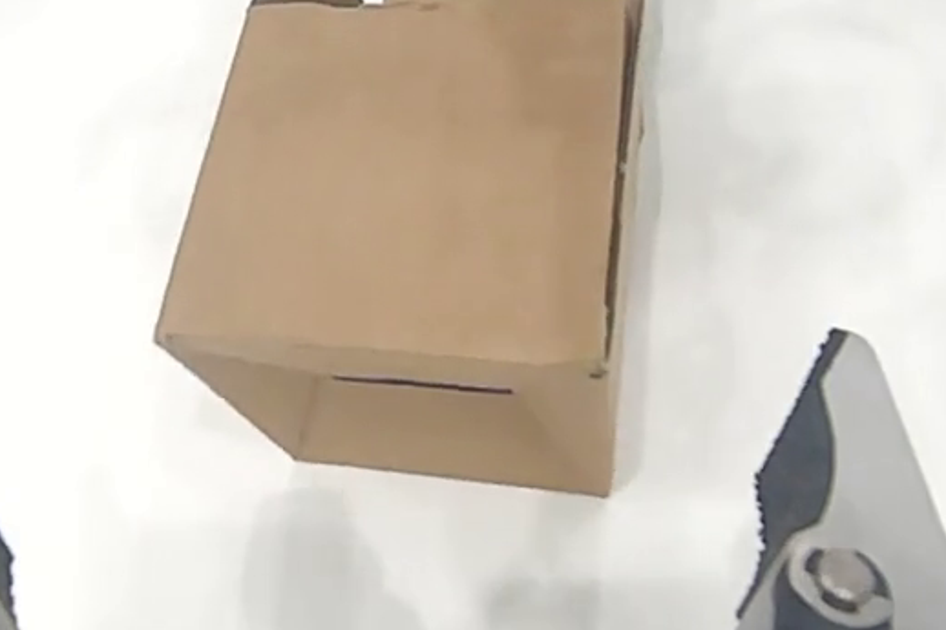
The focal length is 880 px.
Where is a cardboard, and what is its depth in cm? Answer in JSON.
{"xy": [408, 220], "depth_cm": 15.5}
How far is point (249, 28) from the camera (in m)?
0.19
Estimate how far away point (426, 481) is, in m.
0.22
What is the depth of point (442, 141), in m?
0.16
